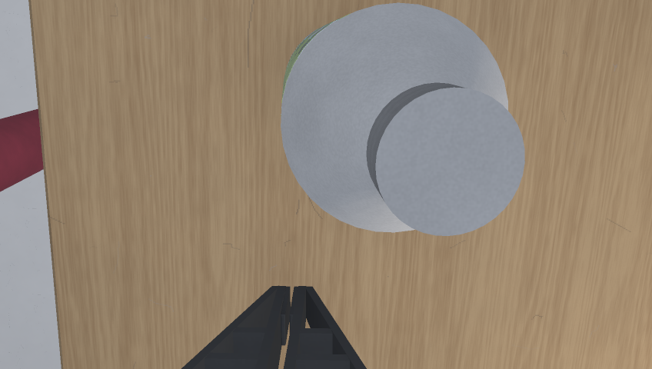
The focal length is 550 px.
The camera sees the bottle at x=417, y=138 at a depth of 10.8 centimeters.
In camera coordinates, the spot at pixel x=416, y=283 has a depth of 32.1 centimeters.
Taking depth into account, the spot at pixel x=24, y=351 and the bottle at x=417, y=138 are 146.8 centimeters apart.
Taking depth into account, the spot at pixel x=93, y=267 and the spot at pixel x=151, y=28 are 13.4 centimeters apart.
